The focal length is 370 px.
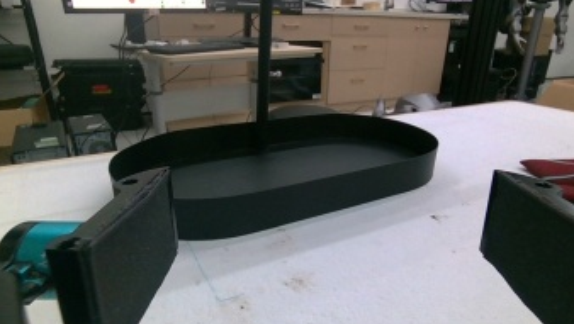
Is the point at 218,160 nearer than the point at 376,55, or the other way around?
the point at 218,160

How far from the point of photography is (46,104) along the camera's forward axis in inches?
97.70

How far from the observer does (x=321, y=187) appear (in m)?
0.261

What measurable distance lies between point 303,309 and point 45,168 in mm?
297

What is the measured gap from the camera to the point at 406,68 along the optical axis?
3.421m

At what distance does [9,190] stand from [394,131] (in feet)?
1.216

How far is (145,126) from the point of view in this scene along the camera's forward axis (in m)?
2.836

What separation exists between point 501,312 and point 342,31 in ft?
9.965

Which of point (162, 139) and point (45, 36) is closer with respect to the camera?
point (162, 139)

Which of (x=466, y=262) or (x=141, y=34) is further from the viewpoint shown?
(x=141, y=34)

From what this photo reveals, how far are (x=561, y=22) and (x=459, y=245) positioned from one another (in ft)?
14.963

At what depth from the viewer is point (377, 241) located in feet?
0.790

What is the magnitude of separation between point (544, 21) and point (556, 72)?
897 millimetres

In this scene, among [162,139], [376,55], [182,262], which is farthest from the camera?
[376,55]

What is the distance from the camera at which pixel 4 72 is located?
2.538 meters

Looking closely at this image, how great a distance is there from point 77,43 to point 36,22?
0.268 metres

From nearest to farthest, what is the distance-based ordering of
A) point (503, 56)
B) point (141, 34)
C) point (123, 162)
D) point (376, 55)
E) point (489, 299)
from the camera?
1. point (489, 299)
2. point (123, 162)
3. point (141, 34)
4. point (376, 55)
5. point (503, 56)

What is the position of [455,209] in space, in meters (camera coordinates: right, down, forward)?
(0.132, 0.037, 0.284)

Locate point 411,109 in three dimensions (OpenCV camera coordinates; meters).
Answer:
(0.842, -0.354, 2.476)

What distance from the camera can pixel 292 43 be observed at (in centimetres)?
282.2

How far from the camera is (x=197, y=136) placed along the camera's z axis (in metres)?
0.365

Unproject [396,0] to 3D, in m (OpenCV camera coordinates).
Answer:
(1.077, -1.583, 3.620)

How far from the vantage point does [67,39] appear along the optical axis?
273.1 centimetres
